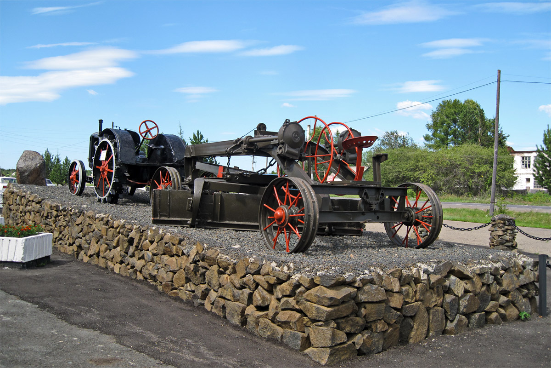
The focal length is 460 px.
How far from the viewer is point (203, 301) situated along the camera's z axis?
6.66m

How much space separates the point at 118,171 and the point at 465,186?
121ft

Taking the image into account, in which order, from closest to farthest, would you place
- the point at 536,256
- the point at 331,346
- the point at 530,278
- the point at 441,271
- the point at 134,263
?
the point at 331,346
the point at 441,271
the point at 530,278
the point at 134,263
the point at 536,256

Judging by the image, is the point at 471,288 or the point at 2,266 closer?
the point at 471,288

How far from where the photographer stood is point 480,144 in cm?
5716

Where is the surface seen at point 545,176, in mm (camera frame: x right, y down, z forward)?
(26514, -745, 45188)

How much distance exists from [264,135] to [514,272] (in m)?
4.35

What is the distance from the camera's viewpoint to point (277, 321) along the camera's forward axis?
5219 mm

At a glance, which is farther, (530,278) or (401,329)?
(530,278)

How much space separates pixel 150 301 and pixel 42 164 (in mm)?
13790

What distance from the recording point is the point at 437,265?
18.6 ft

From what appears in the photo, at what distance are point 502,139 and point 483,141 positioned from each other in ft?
7.03

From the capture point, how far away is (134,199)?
48.0 ft

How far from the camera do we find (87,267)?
9781 mm

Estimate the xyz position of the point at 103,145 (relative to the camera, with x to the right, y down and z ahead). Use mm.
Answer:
(-5063, -1126, 13500)

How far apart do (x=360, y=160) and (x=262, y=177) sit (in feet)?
7.85

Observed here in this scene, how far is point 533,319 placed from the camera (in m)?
6.56

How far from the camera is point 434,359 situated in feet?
16.2

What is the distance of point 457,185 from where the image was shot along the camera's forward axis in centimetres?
4262

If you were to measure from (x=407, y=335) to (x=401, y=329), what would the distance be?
122 mm

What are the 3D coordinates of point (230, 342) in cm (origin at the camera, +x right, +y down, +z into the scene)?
(-51, 181, 527)

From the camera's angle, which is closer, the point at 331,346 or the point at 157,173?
the point at 331,346

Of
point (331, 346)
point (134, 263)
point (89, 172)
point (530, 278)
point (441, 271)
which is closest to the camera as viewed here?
point (331, 346)
